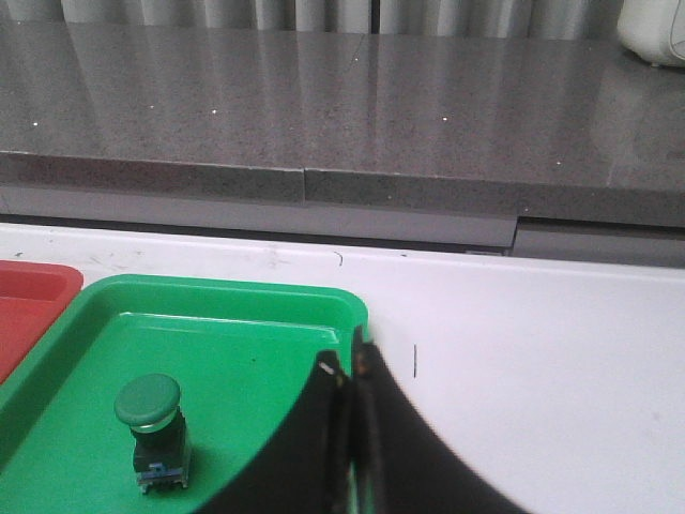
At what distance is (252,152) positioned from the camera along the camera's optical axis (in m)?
0.573

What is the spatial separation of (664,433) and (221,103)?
601 millimetres

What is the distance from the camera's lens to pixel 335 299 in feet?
1.529

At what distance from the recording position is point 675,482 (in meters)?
0.355

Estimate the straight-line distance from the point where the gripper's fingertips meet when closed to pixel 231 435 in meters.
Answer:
0.298

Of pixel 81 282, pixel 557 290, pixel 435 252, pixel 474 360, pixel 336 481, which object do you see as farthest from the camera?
pixel 435 252

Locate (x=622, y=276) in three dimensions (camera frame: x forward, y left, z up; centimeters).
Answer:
(54.1, -28.8, -3.3)

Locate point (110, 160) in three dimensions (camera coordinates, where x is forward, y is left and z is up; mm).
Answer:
(560, 241, 89)

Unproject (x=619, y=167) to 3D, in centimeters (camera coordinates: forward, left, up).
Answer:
(54.4, -28.7, 7.9)

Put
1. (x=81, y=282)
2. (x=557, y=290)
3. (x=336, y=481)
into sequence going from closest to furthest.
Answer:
(x=336, y=481) < (x=81, y=282) < (x=557, y=290)

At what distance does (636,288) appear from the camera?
526 millimetres

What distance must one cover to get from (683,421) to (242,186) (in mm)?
439

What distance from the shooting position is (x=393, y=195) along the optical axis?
0.542 meters

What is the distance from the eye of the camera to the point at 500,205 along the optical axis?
53.3 centimetres

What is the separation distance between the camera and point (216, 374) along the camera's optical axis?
1.411 ft

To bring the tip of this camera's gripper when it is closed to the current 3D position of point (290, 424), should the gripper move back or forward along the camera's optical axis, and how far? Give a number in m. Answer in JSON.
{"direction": "back", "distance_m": 0.034}

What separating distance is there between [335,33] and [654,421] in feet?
2.826

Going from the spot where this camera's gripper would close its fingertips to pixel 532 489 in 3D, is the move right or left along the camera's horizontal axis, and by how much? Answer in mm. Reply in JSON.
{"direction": "right", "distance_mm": 125}

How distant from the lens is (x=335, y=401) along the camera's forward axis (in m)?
0.089

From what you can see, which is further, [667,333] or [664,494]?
[667,333]

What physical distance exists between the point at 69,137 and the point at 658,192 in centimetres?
62.1

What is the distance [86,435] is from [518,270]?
0.421 metres

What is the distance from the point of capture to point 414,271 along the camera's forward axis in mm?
550

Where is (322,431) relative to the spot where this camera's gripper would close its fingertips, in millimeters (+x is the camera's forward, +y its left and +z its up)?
(-36, 5, 4)

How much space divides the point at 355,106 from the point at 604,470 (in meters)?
0.498

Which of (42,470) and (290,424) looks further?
(42,470)

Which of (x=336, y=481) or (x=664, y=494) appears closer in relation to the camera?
(x=336, y=481)
